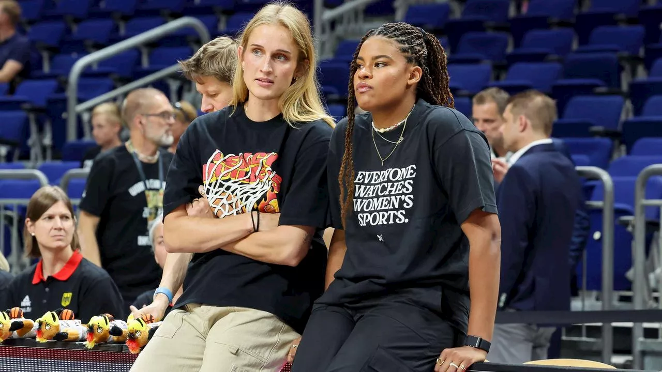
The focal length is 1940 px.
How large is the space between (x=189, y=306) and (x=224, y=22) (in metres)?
18.0

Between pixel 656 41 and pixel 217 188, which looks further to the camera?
pixel 656 41

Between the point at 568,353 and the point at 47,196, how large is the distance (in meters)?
3.80

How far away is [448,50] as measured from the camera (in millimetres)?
20562

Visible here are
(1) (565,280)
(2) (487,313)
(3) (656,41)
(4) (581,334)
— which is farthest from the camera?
(3) (656,41)

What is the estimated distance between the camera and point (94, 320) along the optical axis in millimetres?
5914

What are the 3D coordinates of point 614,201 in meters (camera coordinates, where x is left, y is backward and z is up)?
(-1.77, -12.16, -0.10)

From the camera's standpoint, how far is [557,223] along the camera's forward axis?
9.99 metres

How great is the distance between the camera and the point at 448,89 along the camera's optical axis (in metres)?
5.56

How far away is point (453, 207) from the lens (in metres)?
5.02

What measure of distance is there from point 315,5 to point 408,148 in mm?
15913

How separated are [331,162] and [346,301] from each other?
0.48 m

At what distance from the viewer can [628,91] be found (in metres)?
16.8

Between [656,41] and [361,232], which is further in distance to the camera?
[656,41]

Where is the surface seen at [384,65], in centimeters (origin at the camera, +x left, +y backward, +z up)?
(-14, -526, 33)

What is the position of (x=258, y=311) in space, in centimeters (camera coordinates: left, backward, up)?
(20, -529, -34)

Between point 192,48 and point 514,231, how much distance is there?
490 inches

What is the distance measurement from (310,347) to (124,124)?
31.5 feet

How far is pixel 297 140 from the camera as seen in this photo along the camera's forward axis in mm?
5535

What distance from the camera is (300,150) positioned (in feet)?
18.1

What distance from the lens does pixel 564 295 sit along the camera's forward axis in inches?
394

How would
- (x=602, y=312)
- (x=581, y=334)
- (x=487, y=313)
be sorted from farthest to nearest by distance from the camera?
(x=581, y=334), (x=602, y=312), (x=487, y=313)

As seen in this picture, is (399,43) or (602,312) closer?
(399,43)
